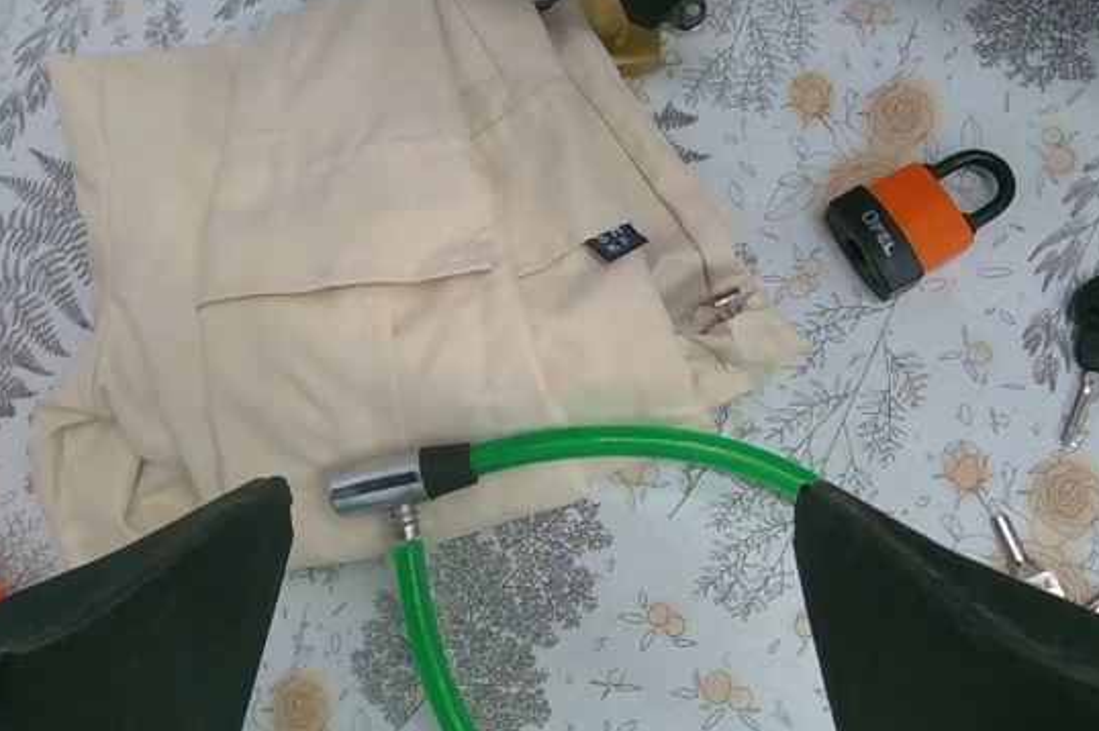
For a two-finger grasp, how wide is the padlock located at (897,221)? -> 4.1 centimetres
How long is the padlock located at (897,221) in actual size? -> 7.6 centimetres
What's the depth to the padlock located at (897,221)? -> 34.6 centimetres
